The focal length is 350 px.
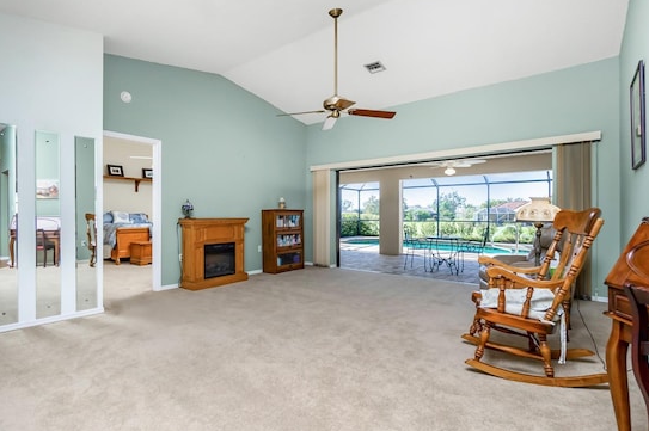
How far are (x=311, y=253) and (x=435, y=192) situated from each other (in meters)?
5.58

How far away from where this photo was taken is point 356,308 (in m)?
3.98

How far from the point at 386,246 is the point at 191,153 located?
20.1ft

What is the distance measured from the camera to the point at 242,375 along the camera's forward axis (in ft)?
7.46

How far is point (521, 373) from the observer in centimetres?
242

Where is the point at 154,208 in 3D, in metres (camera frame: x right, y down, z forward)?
(-2.42, -0.10, 4.75)

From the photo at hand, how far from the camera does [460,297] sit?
4.58m

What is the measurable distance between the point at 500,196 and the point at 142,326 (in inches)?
403

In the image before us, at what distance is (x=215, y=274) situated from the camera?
5175mm

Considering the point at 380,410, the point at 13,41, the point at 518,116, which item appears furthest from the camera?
the point at 518,116

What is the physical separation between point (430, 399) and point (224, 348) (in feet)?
5.21

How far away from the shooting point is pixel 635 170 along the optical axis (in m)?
3.27

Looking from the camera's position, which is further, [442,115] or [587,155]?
[442,115]

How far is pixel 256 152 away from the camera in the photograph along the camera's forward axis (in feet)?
20.6

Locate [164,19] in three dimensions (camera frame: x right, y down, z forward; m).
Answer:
(-1.71, -2.08, 3.59)

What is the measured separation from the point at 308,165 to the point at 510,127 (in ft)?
12.3

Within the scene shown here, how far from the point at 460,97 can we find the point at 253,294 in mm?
4264

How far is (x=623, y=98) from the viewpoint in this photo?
4.10 meters

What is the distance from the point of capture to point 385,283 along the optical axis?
544cm

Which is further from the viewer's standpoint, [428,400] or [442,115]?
[442,115]

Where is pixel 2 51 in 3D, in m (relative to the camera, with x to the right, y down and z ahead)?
(-2.99, -1.52, 3.04)

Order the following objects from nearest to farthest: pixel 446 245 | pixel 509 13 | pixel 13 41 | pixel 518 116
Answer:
pixel 13 41
pixel 509 13
pixel 518 116
pixel 446 245

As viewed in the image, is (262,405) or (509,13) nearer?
(262,405)
